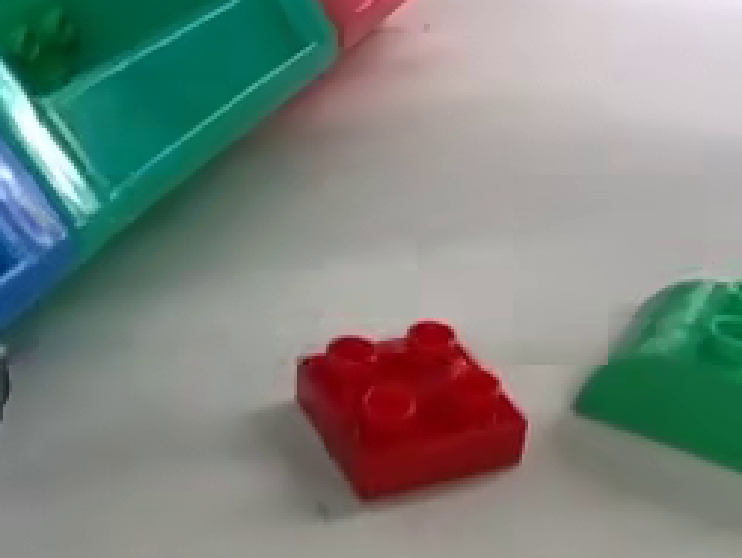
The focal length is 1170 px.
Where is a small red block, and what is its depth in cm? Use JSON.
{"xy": [414, 414], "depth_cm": 22.6}
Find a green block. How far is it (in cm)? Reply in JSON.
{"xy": [695, 378], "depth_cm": 23.0}
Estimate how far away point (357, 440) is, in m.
0.224
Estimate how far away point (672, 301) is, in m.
0.250
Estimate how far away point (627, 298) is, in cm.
28.7
